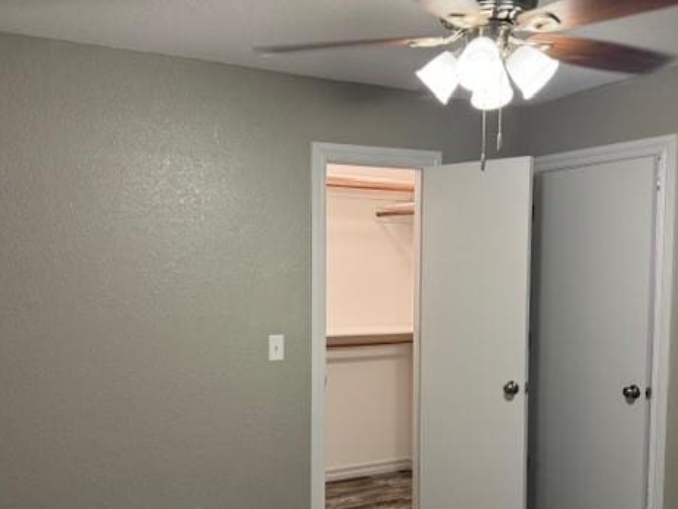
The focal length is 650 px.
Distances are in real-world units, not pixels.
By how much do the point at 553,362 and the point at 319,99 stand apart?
1.84 m

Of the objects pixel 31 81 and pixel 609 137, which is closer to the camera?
pixel 31 81

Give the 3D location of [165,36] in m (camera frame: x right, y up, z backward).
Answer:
(-0.67, 0.84, -2.54)

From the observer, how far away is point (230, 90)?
9.61 feet

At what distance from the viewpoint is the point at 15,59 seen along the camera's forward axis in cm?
253

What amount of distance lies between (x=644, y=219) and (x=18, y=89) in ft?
8.94

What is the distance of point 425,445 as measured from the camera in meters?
3.38

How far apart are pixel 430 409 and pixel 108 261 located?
5.82 feet

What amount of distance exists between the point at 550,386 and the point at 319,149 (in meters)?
1.76

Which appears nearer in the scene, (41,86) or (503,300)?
(41,86)

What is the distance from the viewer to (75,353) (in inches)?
104

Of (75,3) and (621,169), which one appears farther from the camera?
(621,169)

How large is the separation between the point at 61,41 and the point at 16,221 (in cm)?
73

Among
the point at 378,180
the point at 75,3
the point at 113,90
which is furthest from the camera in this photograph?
the point at 378,180

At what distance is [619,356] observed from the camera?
3.06 m

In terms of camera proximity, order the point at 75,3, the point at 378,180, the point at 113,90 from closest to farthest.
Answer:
the point at 75,3 → the point at 113,90 → the point at 378,180

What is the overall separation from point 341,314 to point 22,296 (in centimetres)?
252

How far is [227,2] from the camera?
2174mm

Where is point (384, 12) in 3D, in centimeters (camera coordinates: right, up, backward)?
(15, 82, -223)

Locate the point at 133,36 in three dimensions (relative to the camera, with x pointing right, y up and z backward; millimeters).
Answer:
(-799, 844, -2545)

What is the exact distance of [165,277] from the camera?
9.18 ft

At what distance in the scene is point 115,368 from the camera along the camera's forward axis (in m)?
2.70

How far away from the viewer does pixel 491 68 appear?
1.56m
